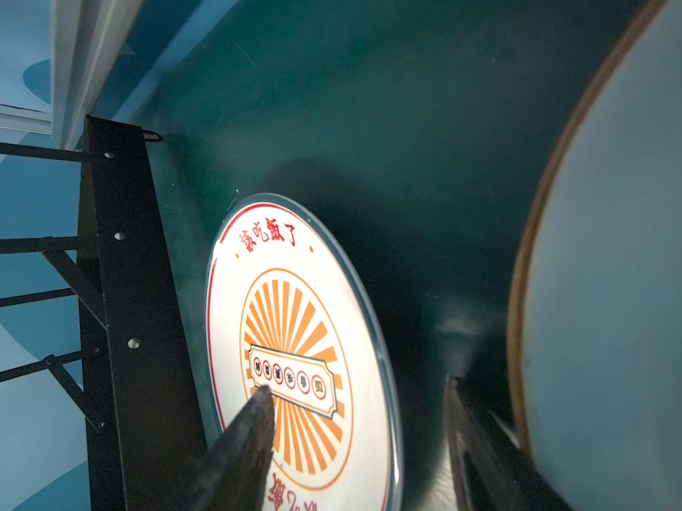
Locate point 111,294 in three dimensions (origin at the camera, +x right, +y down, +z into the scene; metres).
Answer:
(-0.188, 0.029, 0.245)

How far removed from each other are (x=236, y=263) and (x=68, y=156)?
0.238 meters

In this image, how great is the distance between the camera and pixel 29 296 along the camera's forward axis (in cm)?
43.2

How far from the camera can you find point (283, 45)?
15.9cm

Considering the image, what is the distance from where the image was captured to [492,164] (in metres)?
0.086

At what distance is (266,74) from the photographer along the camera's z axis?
17.4 centimetres

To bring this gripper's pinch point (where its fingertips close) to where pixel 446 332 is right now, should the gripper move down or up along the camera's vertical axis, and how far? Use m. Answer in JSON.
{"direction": "up", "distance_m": 0.018}

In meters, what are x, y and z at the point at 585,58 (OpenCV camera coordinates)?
(0.063, -0.047, 0.068)

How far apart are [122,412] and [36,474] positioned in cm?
72.8

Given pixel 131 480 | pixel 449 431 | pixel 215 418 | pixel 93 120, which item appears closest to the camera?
pixel 449 431

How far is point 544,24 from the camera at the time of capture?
0.073m

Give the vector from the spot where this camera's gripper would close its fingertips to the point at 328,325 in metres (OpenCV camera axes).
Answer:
(-0.008, -0.013, 0.040)

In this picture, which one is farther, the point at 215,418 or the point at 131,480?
the point at 215,418

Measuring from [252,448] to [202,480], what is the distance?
0.019 metres

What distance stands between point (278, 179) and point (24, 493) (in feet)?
3.010

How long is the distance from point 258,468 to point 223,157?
0.204 m

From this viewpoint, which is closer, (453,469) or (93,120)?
(453,469)

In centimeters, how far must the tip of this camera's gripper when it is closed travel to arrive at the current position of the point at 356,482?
5.8

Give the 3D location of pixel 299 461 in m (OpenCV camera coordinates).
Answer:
(-0.022, 0.104, 0.166)

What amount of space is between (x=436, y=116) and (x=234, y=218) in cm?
13.1

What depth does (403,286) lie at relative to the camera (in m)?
0.114

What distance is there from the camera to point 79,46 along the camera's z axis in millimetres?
191

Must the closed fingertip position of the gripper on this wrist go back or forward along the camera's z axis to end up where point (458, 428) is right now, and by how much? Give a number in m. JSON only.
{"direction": "back", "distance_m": 0.021}

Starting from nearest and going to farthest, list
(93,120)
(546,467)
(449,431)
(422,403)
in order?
(546,467), (449,431), (422,403), (93,120)

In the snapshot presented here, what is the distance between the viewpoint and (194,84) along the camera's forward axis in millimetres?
265

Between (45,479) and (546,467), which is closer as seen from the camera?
(546,467)

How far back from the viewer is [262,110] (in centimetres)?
18.0
